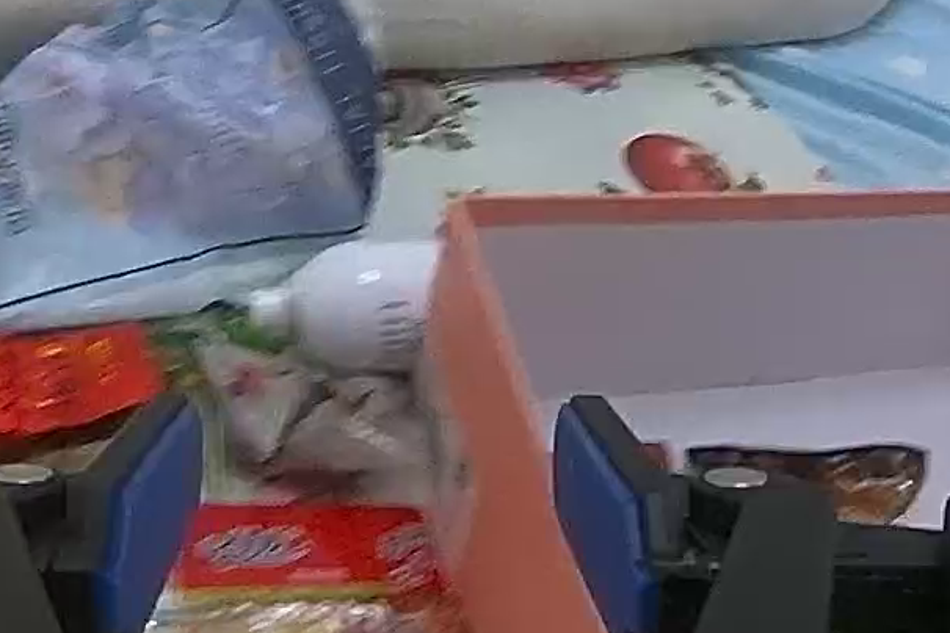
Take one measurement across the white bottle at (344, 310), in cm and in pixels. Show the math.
Physical size ≈ 5.4 cm
Opposite edges: (344, 245), (344, 370)
Size in pixels = 370 - 245 = 125 px
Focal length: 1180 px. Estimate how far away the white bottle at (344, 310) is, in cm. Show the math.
Depth = focal length * physical size / size in pixels = 1180 * 5.4 / 125 = 51.0 cm
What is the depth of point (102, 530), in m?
0.102
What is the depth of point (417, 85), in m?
0.711
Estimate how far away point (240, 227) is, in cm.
53.9
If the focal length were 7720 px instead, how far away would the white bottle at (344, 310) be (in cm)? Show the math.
Depth = focal length * physical size / size in pixels = 7720 * 5.4 / 125 = 333.5 cm
